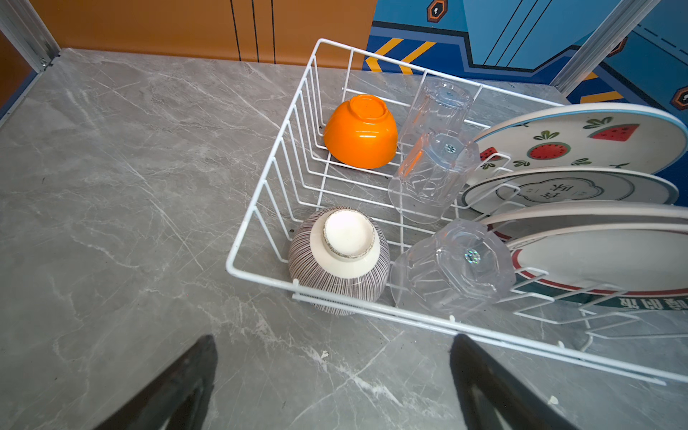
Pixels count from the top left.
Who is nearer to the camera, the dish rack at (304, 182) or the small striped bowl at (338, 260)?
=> I'd say the small striped bowl.
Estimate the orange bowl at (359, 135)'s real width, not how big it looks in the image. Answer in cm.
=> 10 centimeters wide.
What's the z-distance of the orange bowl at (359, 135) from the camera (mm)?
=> That's 328 millimeters.
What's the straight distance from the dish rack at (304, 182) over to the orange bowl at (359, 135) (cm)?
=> Close to 10 centimeters.
